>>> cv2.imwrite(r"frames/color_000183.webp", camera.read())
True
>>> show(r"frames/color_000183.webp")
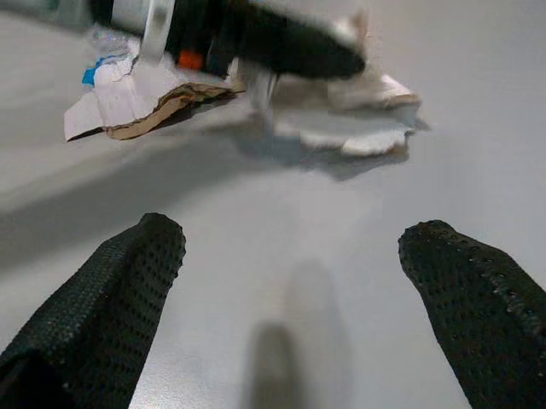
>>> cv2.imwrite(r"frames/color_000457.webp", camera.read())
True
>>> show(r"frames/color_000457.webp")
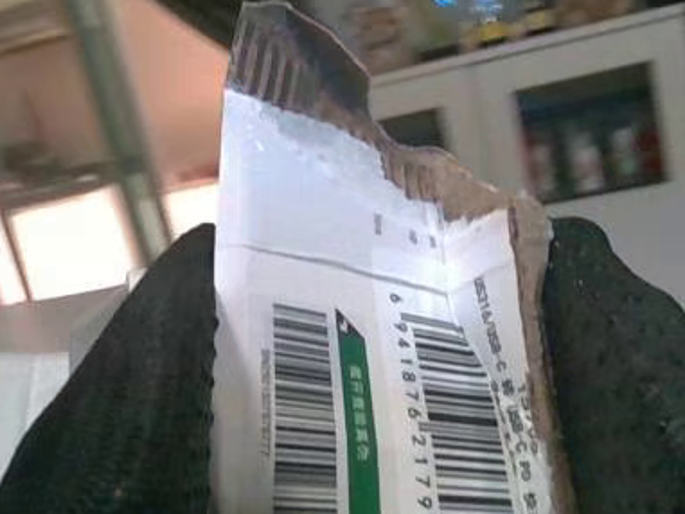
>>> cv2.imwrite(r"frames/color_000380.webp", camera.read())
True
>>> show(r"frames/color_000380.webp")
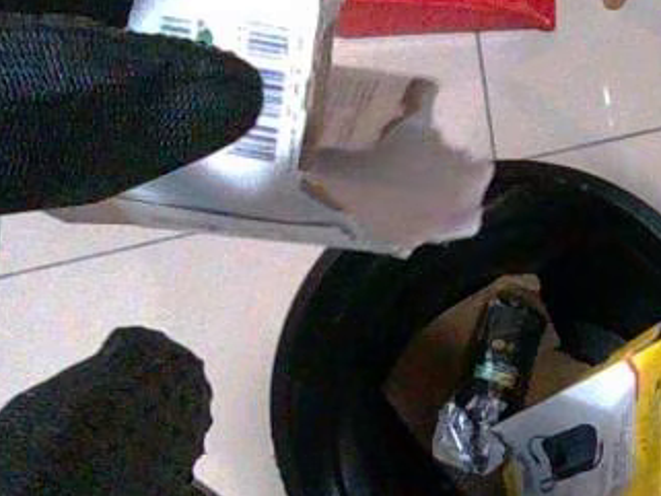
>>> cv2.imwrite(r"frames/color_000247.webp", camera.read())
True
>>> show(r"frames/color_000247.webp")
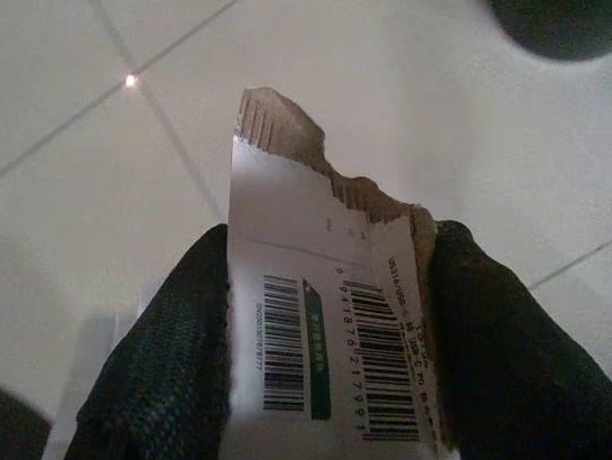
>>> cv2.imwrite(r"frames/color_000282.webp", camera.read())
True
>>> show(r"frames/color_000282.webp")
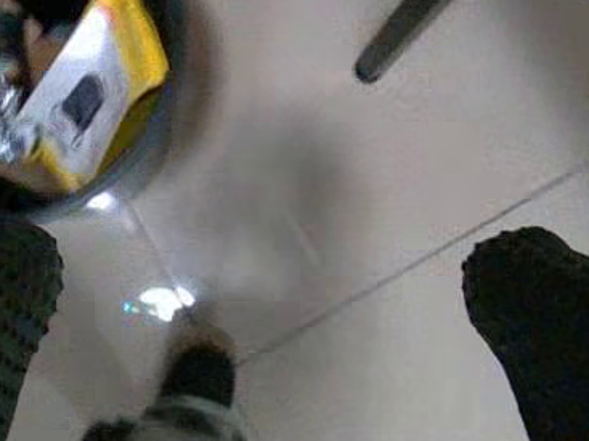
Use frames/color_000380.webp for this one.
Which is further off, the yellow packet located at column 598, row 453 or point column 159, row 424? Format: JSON {"value": "yellow packet located at column 598, row 453"}
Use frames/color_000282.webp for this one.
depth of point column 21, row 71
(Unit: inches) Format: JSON {"value_in": 20.8}
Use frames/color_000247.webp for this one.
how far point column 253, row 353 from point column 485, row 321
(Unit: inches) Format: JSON {"value_in": 1.5}
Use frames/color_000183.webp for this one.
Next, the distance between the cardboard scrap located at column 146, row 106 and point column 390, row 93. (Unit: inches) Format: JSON {"value_in": 8.0}
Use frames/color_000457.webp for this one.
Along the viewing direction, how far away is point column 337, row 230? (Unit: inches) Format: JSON {"value_in": 4.3}
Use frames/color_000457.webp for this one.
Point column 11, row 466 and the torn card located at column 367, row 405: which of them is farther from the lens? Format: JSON {"value": "torn card located at column 367, row 405"}
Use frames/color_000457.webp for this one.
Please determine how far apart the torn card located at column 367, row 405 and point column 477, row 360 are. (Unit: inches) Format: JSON {"value_in": 0.7}
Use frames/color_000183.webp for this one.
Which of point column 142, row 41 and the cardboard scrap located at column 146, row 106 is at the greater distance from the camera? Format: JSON {"value": "cardboard scrap located at column 146, row 106"}
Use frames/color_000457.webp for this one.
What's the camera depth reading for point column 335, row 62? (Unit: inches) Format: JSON {"value_in": 4.9}
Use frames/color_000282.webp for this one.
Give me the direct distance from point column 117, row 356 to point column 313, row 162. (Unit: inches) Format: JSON {"value_in": 10.5}
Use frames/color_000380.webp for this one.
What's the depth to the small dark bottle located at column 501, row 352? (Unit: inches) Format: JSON {"value_in": 23.8}
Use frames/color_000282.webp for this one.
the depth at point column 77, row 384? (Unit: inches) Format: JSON {"value_in": 24.0}
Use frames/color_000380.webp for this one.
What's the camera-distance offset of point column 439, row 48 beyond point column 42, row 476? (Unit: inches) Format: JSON {"value_in": 27.8}
